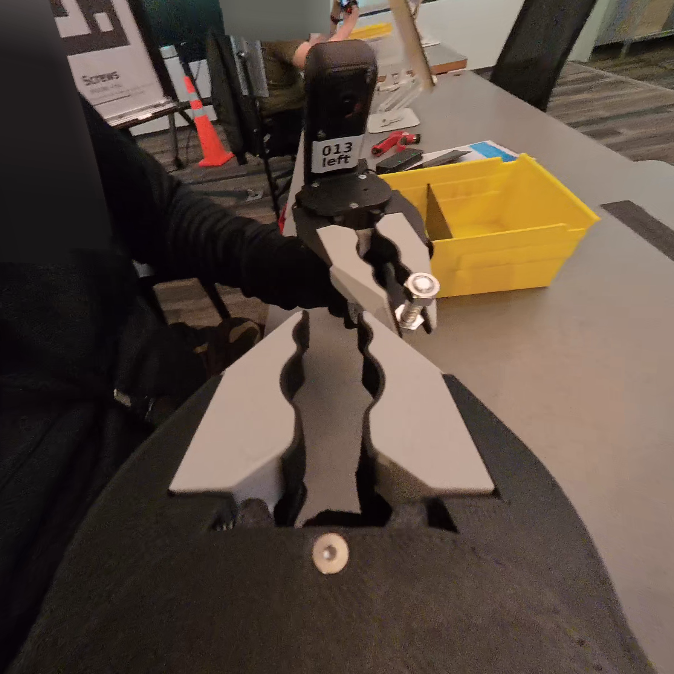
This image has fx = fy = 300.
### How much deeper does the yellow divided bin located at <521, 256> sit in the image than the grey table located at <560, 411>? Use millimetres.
About 71 millimeters.

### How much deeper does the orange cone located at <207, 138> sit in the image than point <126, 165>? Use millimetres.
About 2805 millimeters.

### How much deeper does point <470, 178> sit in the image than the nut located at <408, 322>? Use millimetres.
About 325 millimeters.

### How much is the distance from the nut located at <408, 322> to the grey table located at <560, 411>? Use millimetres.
About 239 millimeters.

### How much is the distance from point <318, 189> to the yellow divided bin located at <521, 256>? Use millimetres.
About 276 millimeters.

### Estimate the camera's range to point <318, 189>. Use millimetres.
About 243 millimeters.

